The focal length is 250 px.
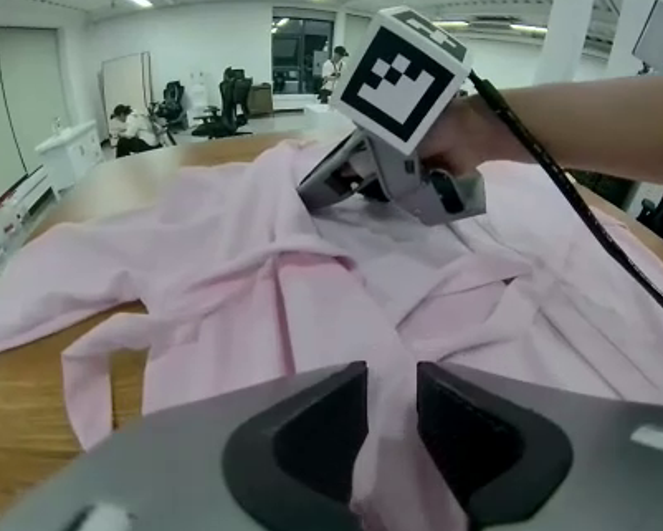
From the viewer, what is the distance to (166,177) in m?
0.342

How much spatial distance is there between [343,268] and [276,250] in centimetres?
4.9

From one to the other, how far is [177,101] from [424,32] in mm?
6327

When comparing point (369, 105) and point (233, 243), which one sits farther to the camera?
point (233, 243)

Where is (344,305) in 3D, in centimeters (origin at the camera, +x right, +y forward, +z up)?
(0.8, 15.2, -2.4)

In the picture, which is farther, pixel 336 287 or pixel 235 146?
pixel 235 146

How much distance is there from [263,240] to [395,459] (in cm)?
16.7

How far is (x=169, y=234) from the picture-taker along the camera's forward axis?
20.2 centimetres

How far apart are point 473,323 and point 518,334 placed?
0.107 ft

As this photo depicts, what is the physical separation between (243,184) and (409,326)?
0.728 feet

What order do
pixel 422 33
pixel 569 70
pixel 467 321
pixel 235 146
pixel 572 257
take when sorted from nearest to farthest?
1. pixel 422 33
2. pixel 467 321
3. pixel 572 257
4. pixel 235 146
5. pixel 569 70

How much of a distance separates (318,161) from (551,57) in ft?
7.222

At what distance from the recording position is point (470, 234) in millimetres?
205

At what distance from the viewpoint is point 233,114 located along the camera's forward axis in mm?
3025

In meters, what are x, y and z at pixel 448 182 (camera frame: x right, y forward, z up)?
(0.092, 0.177, 0.066)

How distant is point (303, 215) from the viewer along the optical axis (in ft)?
0.698

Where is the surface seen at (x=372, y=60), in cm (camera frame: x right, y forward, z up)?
(1.9, 11.5, 11.7)

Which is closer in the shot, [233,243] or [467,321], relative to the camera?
[467,321]

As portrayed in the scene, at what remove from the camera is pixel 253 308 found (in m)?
0.156

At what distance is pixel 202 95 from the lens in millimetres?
4510

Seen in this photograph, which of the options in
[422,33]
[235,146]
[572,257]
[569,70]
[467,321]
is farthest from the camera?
[569,70]

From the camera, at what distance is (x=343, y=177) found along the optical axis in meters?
0.206

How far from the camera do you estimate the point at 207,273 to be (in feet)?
0.545
